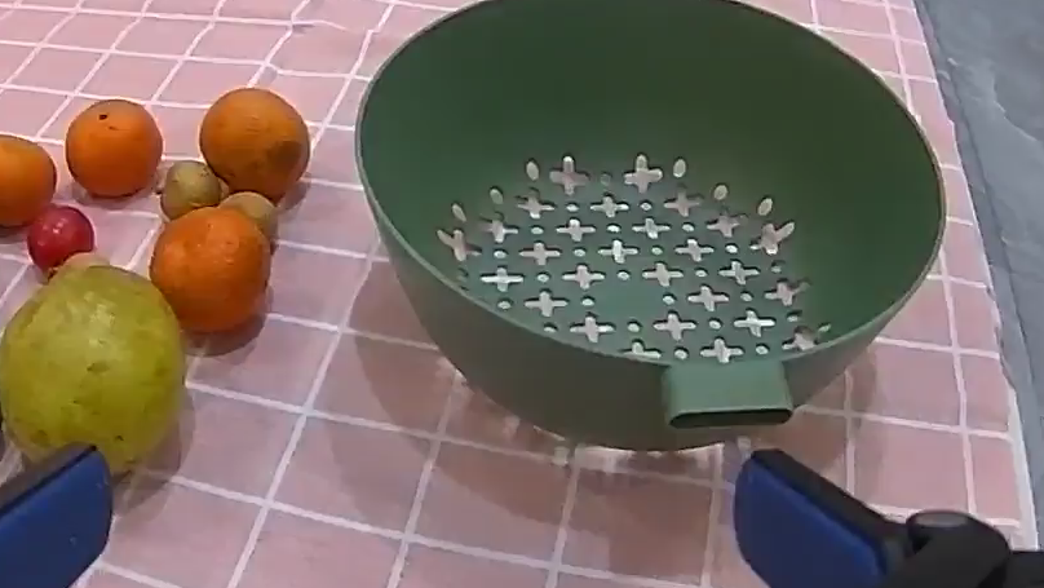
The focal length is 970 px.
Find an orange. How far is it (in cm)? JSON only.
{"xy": [207, 268], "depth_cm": 33.8}
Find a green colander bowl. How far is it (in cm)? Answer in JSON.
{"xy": [651, 210], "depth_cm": 40.3}
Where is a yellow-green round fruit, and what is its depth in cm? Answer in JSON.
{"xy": [92, 356], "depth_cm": 28.1}
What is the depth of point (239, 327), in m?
0.363
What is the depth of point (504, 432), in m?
0.326
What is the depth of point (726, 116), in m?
0.387
